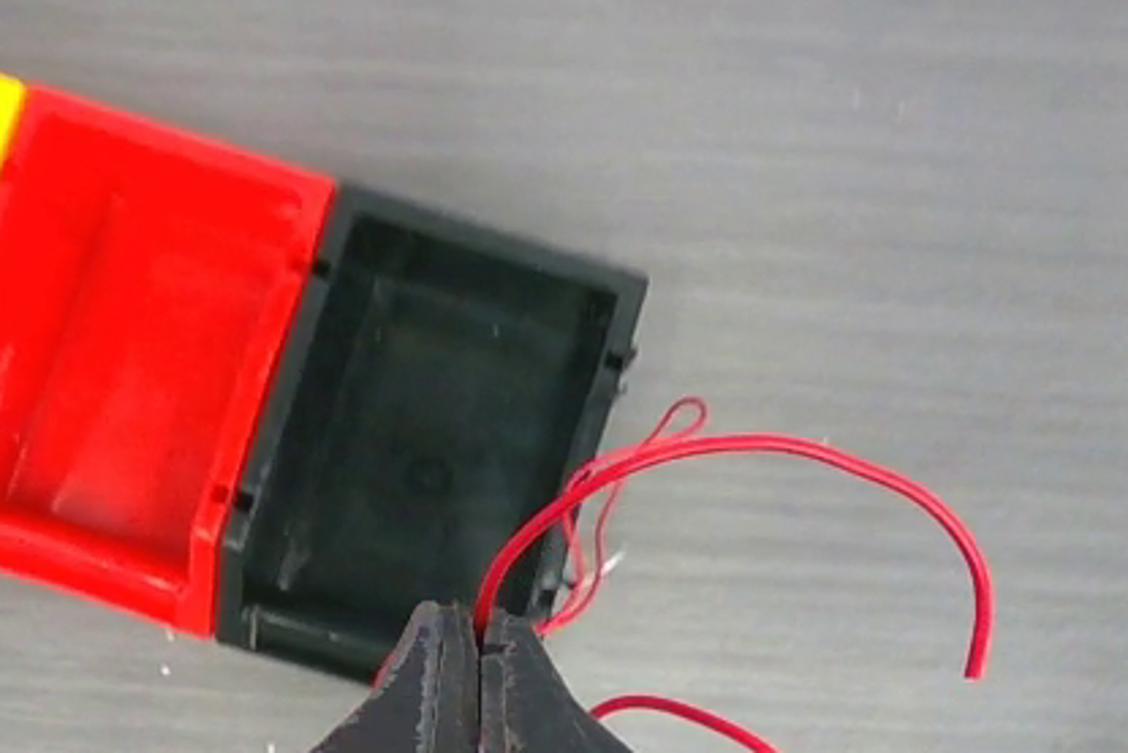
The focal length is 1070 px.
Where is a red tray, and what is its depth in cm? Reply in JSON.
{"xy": [112, 333], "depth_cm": 46.3}
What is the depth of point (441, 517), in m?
0.458
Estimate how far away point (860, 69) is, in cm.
48.2
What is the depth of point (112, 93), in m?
0.473
